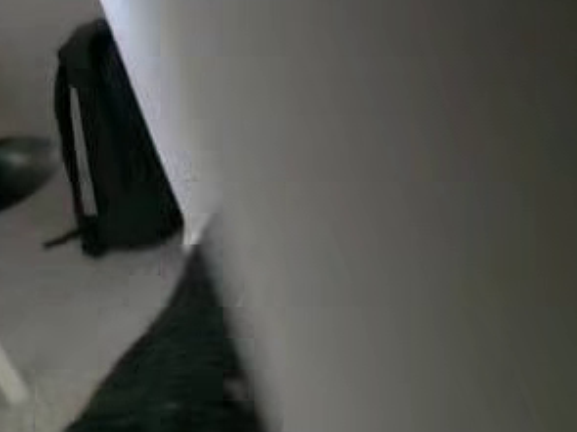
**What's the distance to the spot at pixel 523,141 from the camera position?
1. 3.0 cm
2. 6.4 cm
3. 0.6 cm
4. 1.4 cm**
2

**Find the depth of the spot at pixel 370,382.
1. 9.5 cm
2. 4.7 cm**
1

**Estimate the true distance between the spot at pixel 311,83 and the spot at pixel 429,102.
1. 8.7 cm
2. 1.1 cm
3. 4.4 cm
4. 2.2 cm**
2

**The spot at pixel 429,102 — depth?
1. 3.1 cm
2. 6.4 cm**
2

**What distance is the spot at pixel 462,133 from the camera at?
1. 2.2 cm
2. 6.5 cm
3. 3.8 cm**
2

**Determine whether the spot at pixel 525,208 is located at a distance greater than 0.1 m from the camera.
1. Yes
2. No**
2

